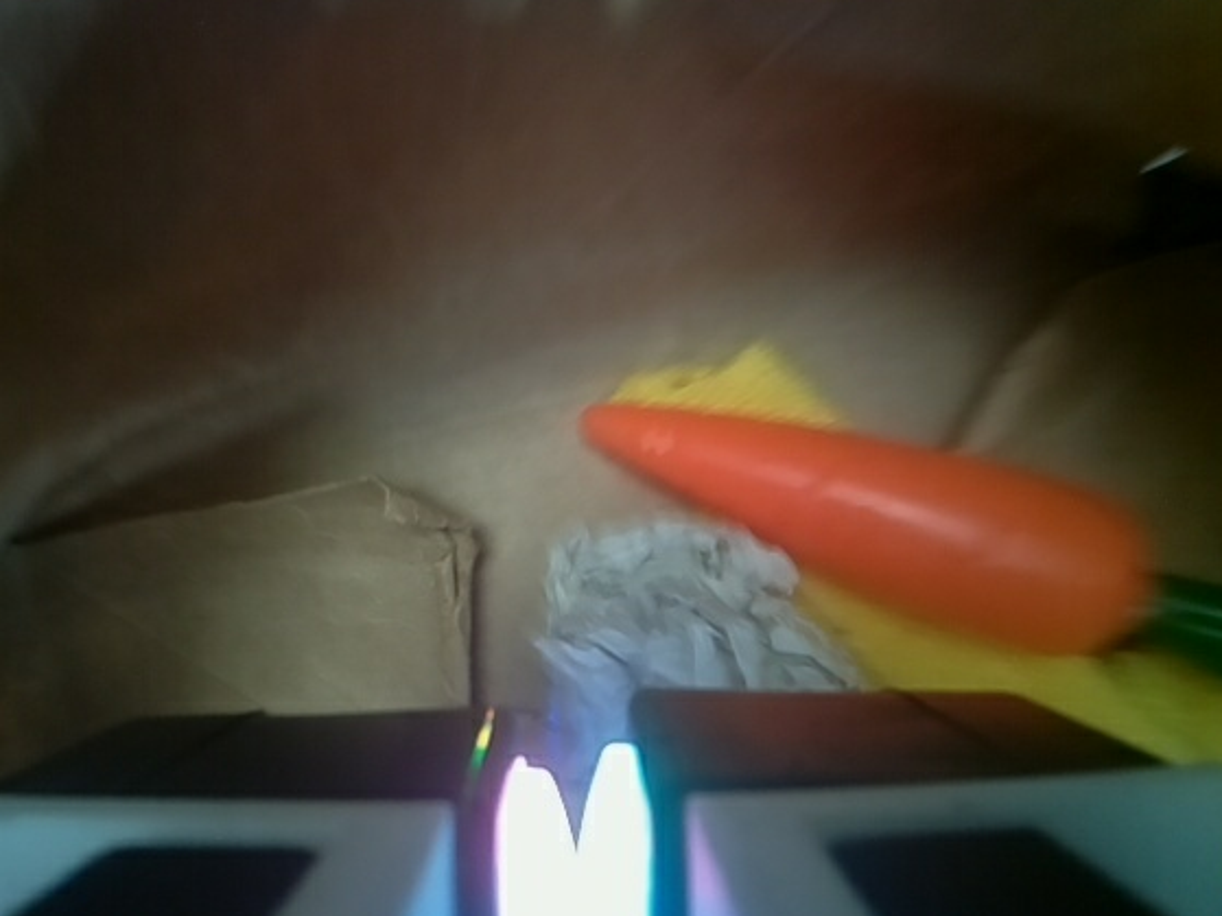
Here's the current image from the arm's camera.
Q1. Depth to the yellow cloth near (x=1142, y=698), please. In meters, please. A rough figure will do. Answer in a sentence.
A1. Its depth is about 0.12 m.

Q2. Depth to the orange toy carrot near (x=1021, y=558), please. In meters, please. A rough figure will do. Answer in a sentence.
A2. Its depth is about 0.11 m.

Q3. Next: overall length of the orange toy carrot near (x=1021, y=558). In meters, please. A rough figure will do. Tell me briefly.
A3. close to 0.10 m

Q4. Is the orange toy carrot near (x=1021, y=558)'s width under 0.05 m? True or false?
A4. true

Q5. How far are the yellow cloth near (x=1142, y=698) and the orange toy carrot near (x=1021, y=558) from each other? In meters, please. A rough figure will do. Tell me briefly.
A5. Roughly 0.04 m in a straight line.

